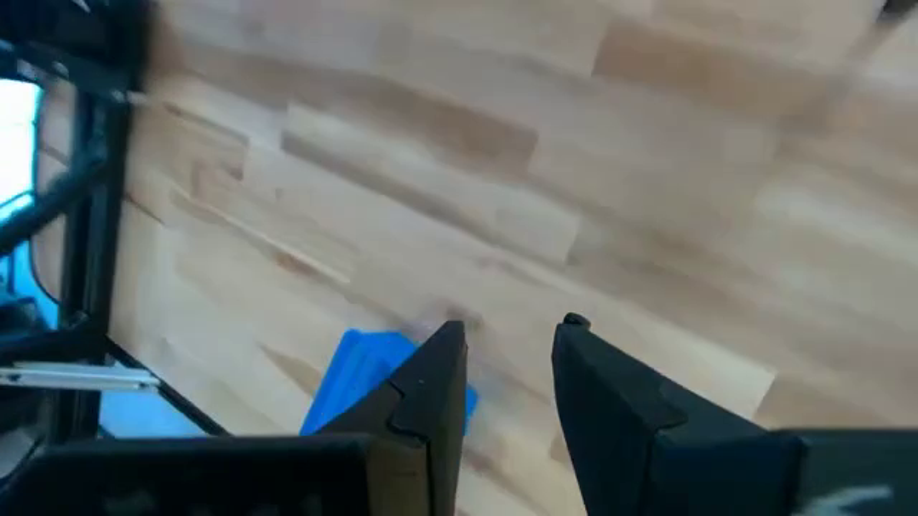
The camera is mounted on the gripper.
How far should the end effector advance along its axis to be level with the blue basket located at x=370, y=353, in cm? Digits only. 19.4
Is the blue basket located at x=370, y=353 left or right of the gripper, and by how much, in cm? 8.0 to the left
